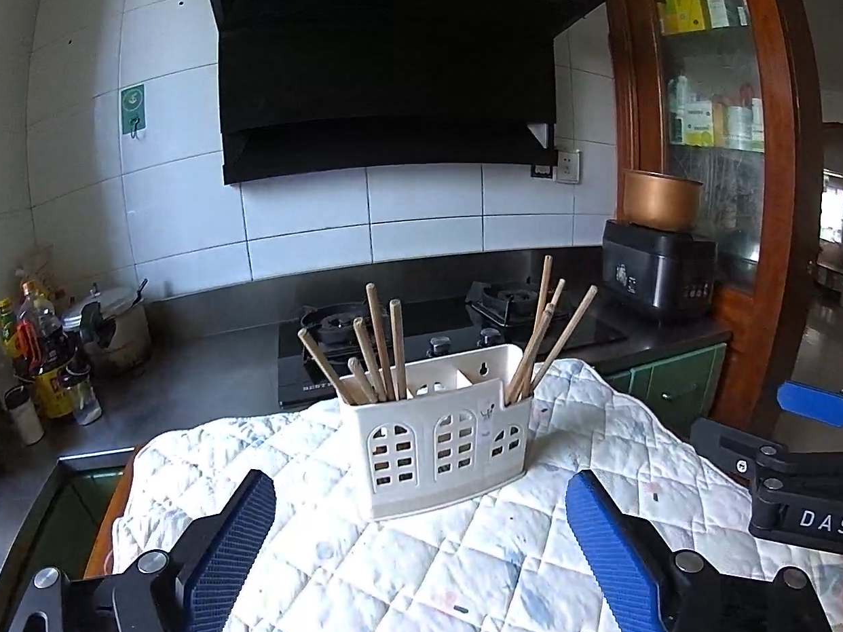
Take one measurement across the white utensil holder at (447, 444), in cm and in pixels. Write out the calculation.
Actual size ~ 15.5 cm
Edge pixels: (427, 360), (455, 501)
Apparent size = sqrt((455 - 427)**2 + (501 - 360)**2) = 144 px
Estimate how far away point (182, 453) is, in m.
0.517
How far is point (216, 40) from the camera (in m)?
0.738
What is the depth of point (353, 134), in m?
0.907
